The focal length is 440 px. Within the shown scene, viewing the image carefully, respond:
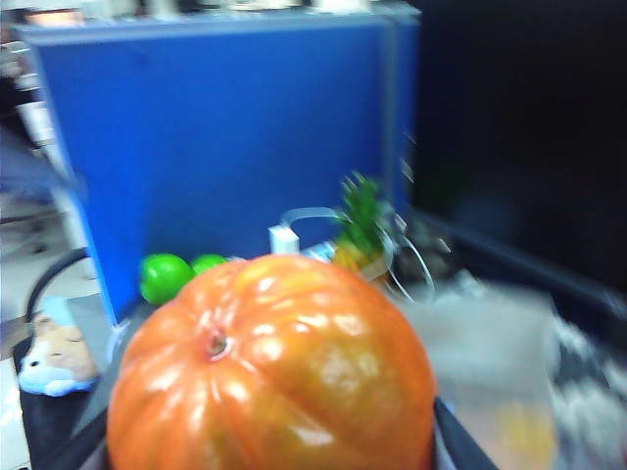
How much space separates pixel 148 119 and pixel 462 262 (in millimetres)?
550

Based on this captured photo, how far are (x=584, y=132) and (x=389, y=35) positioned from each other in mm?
485

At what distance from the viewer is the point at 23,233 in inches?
105.16

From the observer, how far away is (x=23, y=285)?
87.38 inches

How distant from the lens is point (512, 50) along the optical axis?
48.1 centimetres

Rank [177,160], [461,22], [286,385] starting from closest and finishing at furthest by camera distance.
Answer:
[286,385] → [461,22] → [177,160]

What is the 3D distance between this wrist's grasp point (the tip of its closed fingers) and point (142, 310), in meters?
0.695

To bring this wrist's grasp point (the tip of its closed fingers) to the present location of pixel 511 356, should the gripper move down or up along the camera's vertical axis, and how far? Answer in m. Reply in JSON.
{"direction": "down", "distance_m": 0.054}

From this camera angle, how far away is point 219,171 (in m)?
0.753

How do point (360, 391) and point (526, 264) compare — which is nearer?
point (360, 391)

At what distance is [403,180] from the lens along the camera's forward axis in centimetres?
93.7

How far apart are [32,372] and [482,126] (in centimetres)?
103.8

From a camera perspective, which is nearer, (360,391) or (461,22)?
(360,391)

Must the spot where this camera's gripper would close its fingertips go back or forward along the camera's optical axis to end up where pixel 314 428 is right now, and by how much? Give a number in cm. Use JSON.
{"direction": "back", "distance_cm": 2.2}

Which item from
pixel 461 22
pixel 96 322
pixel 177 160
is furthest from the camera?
pixel 96 322

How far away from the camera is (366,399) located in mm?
78

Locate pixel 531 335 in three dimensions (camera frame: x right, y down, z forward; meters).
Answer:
(0.147, 0.071, 0.311)

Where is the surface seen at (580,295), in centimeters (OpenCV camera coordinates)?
(29.6, 7.0, 50.8)

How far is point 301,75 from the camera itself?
77.1 centimetres

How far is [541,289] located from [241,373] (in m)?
0.714

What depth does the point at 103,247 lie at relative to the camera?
2.274 feet

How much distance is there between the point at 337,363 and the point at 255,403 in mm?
15

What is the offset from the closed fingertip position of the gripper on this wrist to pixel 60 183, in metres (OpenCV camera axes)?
(-0.144, -0.067, 0.170)

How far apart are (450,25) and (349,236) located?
340mm

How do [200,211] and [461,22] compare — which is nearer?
[461,22]

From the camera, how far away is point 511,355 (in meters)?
0.330

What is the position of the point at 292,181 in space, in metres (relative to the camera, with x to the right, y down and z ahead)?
(-0.050, -0.098, 0.839)
